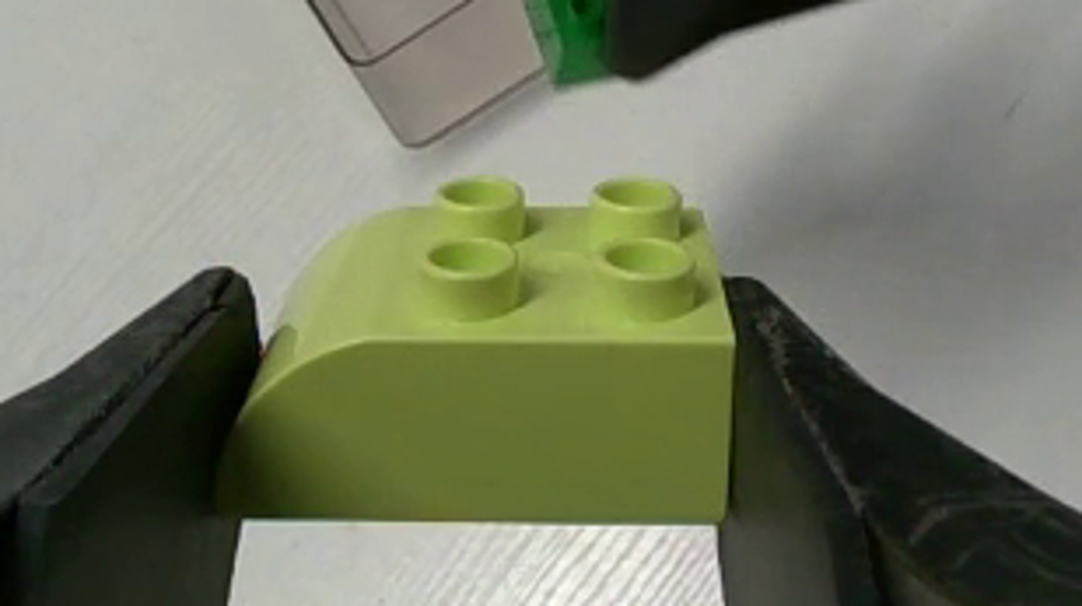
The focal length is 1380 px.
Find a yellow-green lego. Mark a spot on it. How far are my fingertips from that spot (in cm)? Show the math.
Where the fingertips would meet: at (480, 308), depth ~ 14.9 cm
Yellow-green lego: at (491, 352), depth ~ 11.9 cm
Forward = object depth - fingertip depth = 11.9 - 14.9 = -3.0 cm
Right of the fingertips ~ 0.2 cm
Down from the fingertips ~ 0.0 cm
Total distance = sqrt(forward**2 + right**2 + down**2) = sqrt((-3.0)**2 + 0.2**2 + 0.0**2) = 3.0 cm
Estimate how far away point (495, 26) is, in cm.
51.5
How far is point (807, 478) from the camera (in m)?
0.094
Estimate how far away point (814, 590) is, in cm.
9.1
